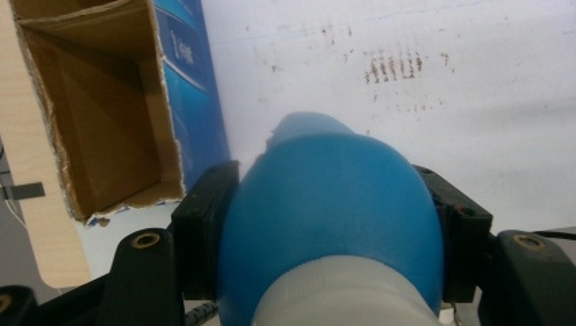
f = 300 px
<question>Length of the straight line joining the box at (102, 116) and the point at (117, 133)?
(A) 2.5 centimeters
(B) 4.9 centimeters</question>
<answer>A</answer>
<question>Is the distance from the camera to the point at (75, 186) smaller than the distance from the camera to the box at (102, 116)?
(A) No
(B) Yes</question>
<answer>B</answer>
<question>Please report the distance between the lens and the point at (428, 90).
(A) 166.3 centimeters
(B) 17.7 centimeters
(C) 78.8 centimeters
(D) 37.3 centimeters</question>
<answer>D</answer>
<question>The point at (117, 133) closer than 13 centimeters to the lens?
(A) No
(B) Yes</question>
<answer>A</answer>
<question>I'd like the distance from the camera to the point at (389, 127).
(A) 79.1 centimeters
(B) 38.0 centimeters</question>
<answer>B</answer>
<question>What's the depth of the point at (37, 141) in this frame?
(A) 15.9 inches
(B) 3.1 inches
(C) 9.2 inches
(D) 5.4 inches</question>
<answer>A</answer>
